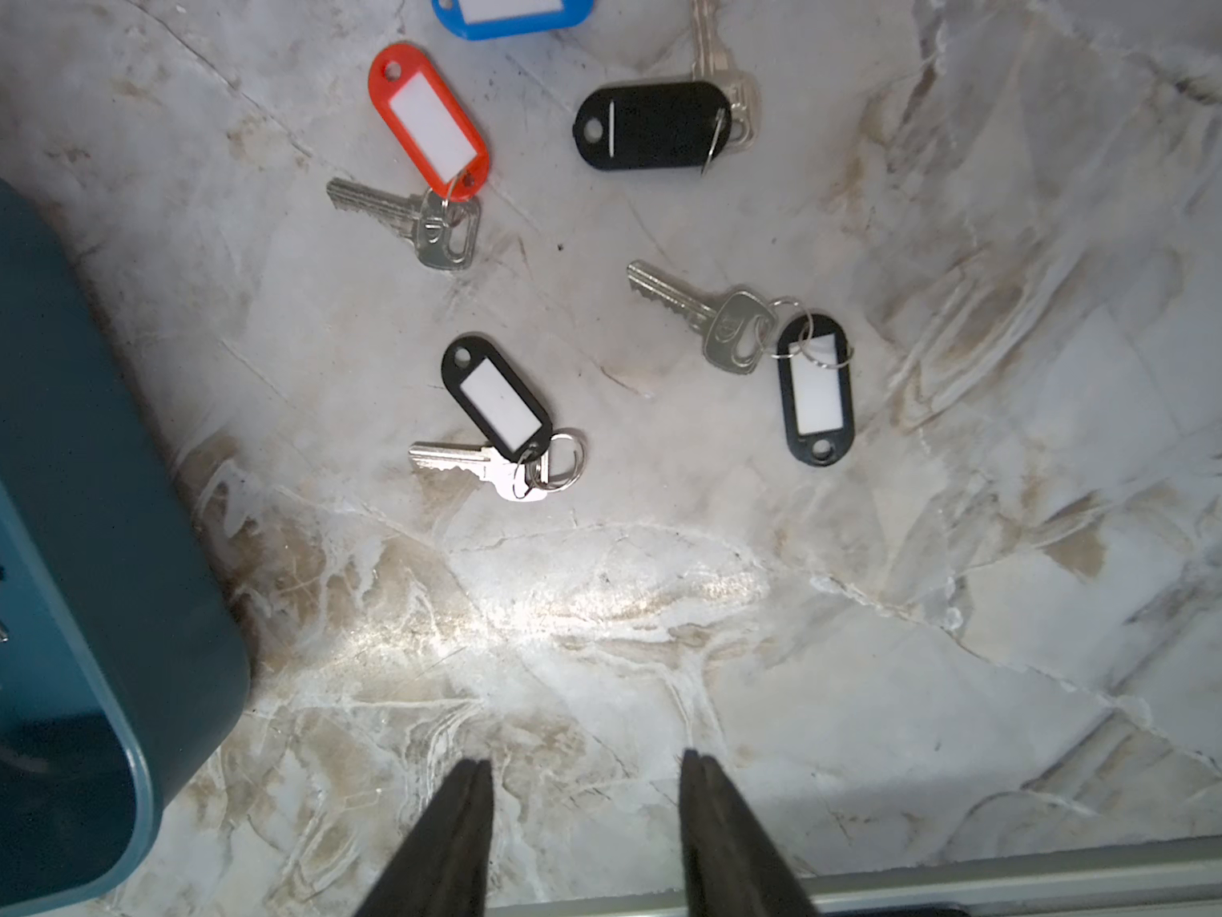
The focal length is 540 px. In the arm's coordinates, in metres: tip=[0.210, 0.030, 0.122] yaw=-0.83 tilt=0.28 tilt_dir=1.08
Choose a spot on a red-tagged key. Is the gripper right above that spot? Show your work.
Red-tagged key: at (425, 118)
Going straight down, the gripper lands at: (621, 559)
Gap right in the image ≈ -0.064 m
Gap up in the image ≈ 0.139 m
Image right, in the arm's axes = (cos(yaw), sin(yaw)) = (cos(-0.83), sin(-0.83)) = (0.675, -0.738)
Image up, in the arm's axes = (-sin(yaw), cos(yaw)) = (0.738, 0.675)
Move = gap right × image right + gap up × image up = -0.064 × (0.675, -0.738) + 0.139 × (0.738, 0.675) = (0.059, 0.141) m
New position = tip + move = (0.210, 0.030) + (0.059, 0.141) = (0.269, 0.171) m
Distance to move = √(0.059² + 0.141²) = 0.153 m
Lined up (within 0.02 m)? 0.153 ≥ 0.02, so no
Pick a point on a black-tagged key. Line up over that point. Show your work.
Black-tagged key: at (639, 125)
Going straight down, the gripper lands at: (621, 559)
Gap right in the image ≈ 0.005 m
Gap up in the image ≈ 0.135 m
Image right, in the arm's axes = (cos(yaw), sin(yaw)) = (cos(-0.83), sin(-0.83)) = (0.675, -0.738)
Image up, in the arm's axes = (-sin(yaw), cos(yaw)) = (0.738, 0.675)
Move = gap right × image right + gap up × image up = 0.005 × (0.675, -0.738) + 0.135 × (0.738, 0.675) = (0.103, 0.087) m
New position = tip + move = (0.210, 0.030) + (0.103, 0.087) = (0.313, 0.117) m
Distance to move = √(0.103² + 0.087²) = 0.135 m
Lined up to begin with (within 0.02 m)? 0.135 ≥ 0.02, so no
